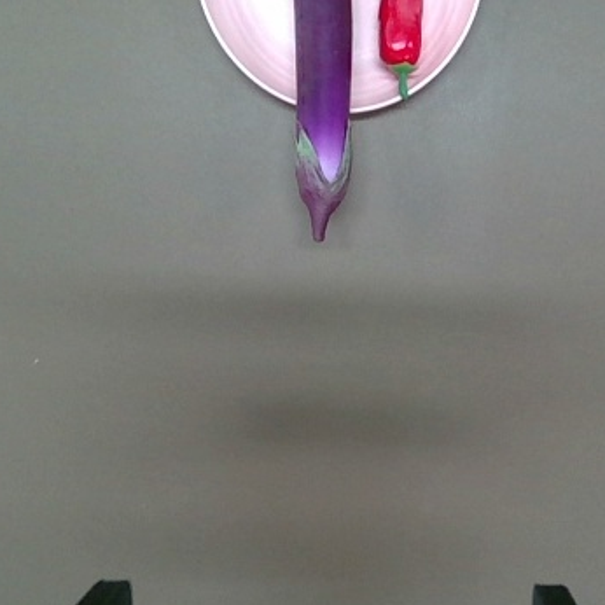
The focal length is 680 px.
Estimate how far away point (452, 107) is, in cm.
50.3
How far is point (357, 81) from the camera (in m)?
0.490
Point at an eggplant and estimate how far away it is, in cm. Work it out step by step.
Location: (322, 39)
Edge pixels: (296, 78), (350, 75)
Size in pixels = √((350 - 296)² + (78 - 75)²) = 54 px
Real size ≈ 3.6 cm
Depth = focal length × real size / size in pixels = 680 × 3.6 / 54 = 45.3 cm
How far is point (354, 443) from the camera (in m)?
0.565
